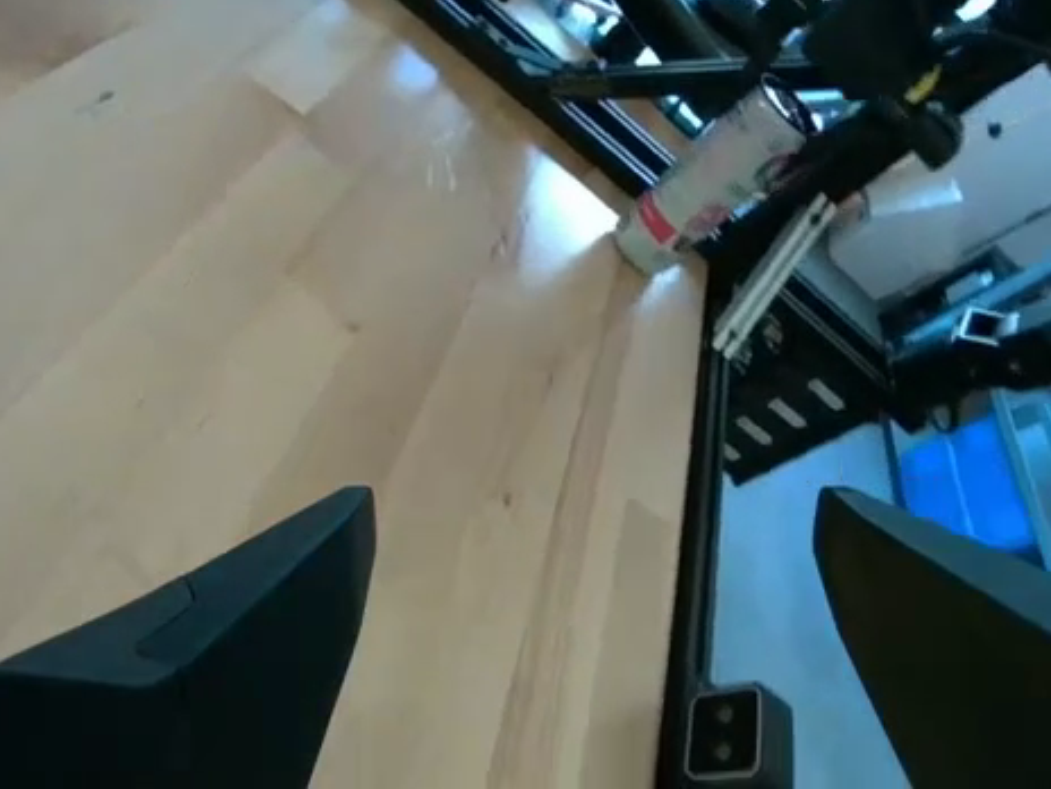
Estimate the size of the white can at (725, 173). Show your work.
Actual span ≈ 16.1 cm
Edges: (634, 265), (795, 103)
Apparent span = √((795 − 634)² + (265 − 103)²) = 228 px
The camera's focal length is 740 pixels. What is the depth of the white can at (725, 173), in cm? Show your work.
Depth = focal length × actual span / apparent span = 740 × 16.1 / 228 = 52.3 cm
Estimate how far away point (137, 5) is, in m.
0.401
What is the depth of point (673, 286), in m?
0.609
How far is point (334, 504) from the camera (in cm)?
9.9
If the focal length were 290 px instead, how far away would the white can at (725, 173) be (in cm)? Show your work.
Depth = focal length × actual span / apparent span = 290 × 16.1 / 228 = 20.5 cm
